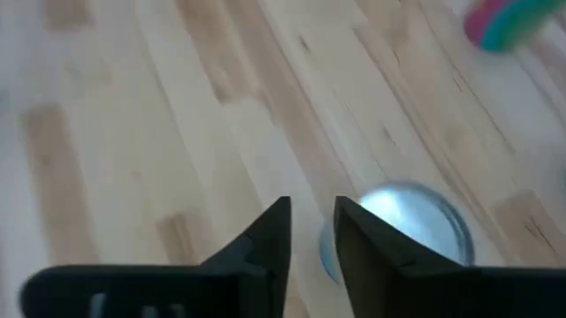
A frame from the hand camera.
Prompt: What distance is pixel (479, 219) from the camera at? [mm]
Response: About 245 mm

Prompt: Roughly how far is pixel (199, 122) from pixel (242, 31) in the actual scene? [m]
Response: About 0.117 m

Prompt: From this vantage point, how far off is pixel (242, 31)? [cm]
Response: About 31.7 cm

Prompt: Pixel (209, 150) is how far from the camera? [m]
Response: About 0.273 m

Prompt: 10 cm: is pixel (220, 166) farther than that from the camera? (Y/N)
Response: Y

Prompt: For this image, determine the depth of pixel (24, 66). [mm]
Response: About 310 mm

